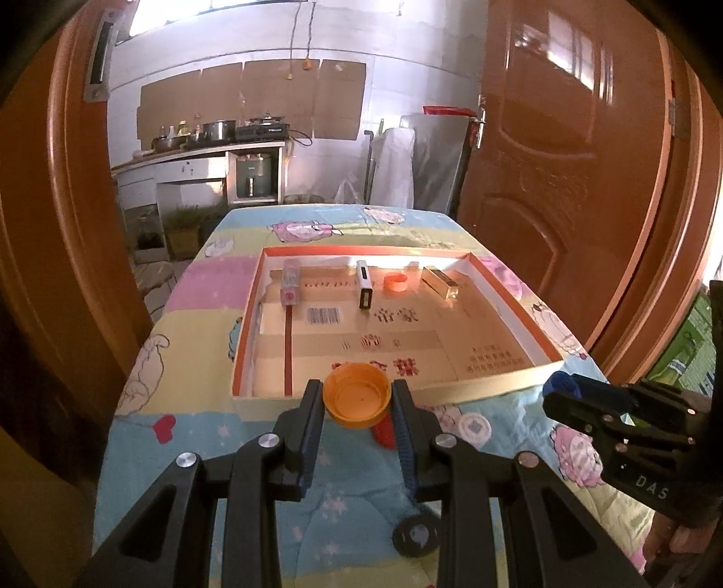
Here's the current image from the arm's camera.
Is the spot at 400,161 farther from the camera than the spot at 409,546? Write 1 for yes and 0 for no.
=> 1
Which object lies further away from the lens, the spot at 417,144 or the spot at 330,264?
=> The spot at 417,144.
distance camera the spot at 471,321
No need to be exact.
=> 30 cm.
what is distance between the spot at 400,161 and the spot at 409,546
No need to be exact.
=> 152 cm.
